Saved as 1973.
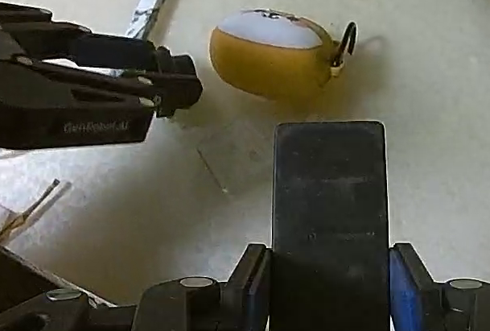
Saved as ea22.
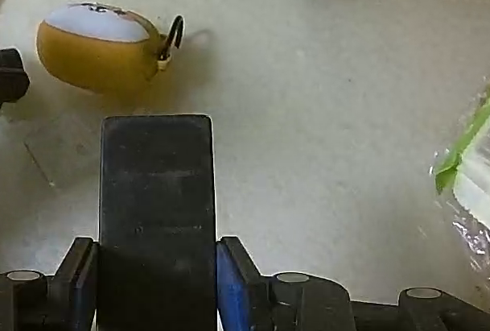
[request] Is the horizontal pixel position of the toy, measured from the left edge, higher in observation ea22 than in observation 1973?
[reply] no
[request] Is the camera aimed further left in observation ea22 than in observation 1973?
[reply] no
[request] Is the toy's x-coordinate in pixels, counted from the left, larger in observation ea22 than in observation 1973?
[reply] no
